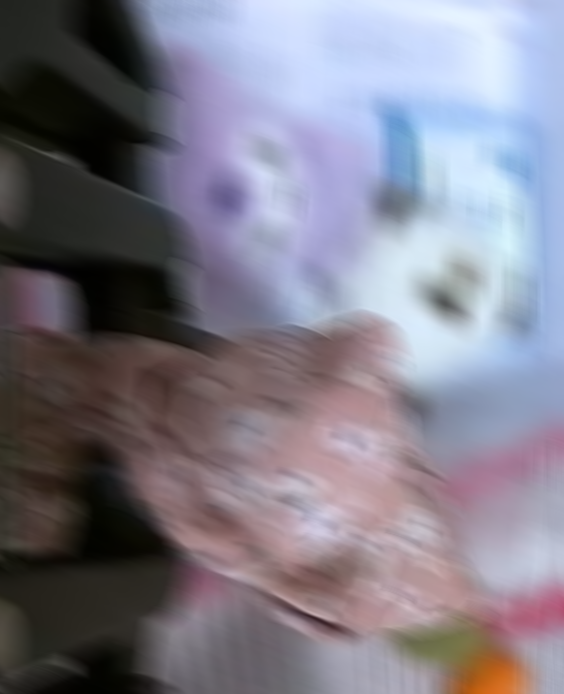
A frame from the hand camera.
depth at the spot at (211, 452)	9.8cm.
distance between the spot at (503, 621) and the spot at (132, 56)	37.9cm.
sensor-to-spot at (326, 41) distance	32.7cm.
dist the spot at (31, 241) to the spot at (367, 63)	30.2cm.
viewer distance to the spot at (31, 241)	7.1cm.
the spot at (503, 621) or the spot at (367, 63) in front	The spot at (367, 63).
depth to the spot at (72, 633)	7.6cm.
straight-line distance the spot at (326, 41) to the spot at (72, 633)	30.3cm.
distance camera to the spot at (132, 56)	9.5cm.
